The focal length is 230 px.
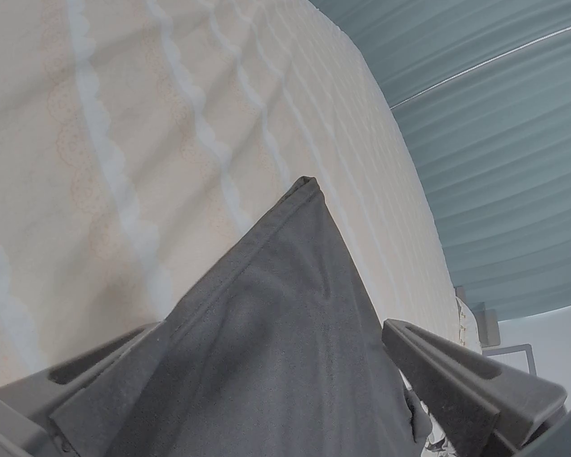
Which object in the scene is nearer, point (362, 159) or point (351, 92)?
point (362, 159)

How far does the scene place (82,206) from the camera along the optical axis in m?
0.095

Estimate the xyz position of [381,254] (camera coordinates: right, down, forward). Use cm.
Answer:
(16.2, 4.5, 38.0)

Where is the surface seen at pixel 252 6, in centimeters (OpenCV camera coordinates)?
(-5.0, -35.6, 28.0)

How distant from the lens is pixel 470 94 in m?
1.026

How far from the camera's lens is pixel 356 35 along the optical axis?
1227 millimetres

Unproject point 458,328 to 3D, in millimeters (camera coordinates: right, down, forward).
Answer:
(933, 547, 1050)

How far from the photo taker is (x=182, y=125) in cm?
15.0

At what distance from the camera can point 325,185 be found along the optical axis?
288 mm

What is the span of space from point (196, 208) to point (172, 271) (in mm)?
45

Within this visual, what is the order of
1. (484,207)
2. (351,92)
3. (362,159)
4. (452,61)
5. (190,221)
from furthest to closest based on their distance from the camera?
1. (484,207)
2. (452,61)
3. (351,92)
4. (362,159)
5. (190,221)

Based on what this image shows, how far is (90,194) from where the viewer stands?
0.099m

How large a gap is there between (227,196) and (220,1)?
0.285 m

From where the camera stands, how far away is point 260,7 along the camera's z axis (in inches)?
11.70

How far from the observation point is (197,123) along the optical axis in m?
0.161

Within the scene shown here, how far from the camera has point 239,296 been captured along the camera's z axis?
0.154 m

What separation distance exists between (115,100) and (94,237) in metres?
0.088

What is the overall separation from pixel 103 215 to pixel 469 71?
1.713 metres

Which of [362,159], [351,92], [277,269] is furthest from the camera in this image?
[351,92]

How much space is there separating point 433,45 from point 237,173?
1.629 m

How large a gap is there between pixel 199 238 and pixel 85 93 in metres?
0.119

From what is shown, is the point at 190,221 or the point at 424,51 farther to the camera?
the point at 424,51
